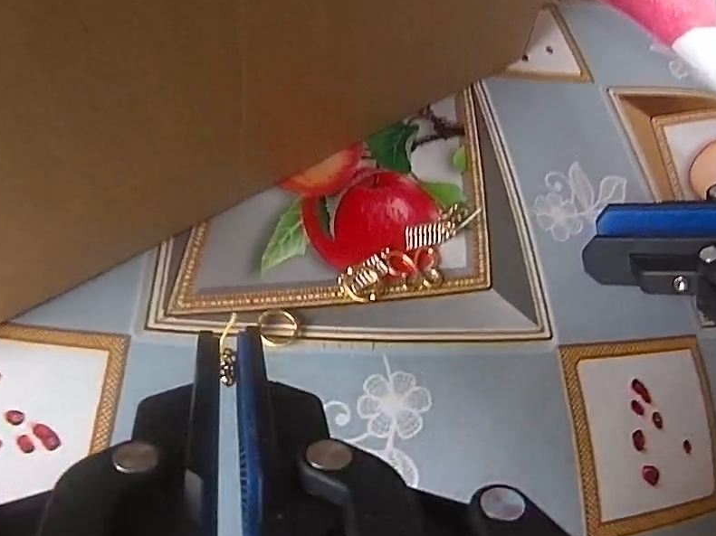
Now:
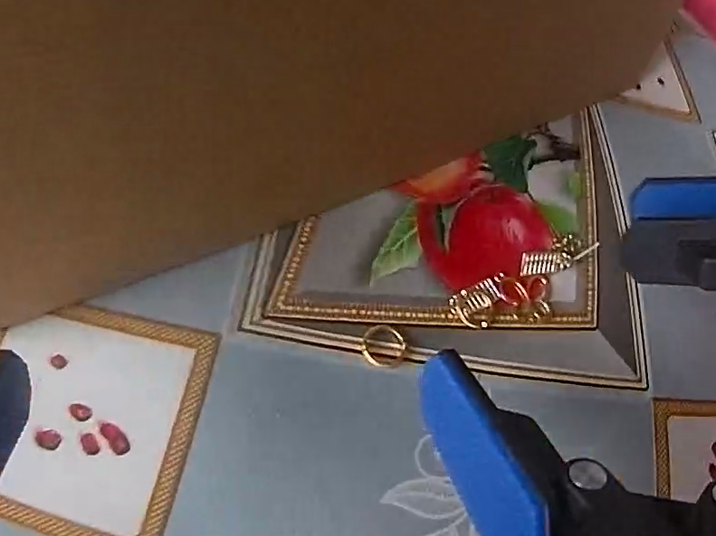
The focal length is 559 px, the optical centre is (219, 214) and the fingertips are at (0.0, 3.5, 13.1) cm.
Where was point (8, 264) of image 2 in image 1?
out of view
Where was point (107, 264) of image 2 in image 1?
[27, 285]
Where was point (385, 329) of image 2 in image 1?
[277, 313]
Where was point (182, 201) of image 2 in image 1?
[89, 221]
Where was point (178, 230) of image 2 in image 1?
[87, 247]
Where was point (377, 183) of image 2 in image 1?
[265, 183]
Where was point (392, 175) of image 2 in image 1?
[278, 174]
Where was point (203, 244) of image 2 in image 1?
[109, 257]
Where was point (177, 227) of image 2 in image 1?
[86, 245]
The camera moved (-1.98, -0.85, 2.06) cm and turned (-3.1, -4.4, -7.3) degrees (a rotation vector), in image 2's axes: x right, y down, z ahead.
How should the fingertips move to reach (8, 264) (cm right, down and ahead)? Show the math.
In image 1: out of view, so can't triangulate
Depth by eye ≈ 13.8 cm
Right of the camera ≈ -5.5 cm
Down from the camera ≈ 1.3 cm
From the fingertips = (right, down, depth) − fingertips = (-5.5, 1.3, 13.8) − (0.0, 3.5, 13.1) = (-5.5, -2.2, 0.7) cm
If I closed now, would that point be between the fingertips? no
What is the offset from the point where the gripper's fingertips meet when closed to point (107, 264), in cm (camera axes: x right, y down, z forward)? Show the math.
In image 1: (27, 285)
Lens distortion: too large to triangulate
Depth by eye ≈ 15.5 cm
Right of the camera = (x − centre x) × depth / focal length = (107 − 219) × 15.5 / 559 = -3.1 cm
Down from the camera = (y − centre y) × depth / focal length = (264 − 214) × 15.5 / 559 = 1.4 cm
From the fingertips = (right, down, depth) − fingertips = (-3.1, 1.4, 15.5) − (0.0, 3.5, 13.1) = (-3.1, -2.1, 2.4) cm
If I closed now, would that point be between the fingertips? no
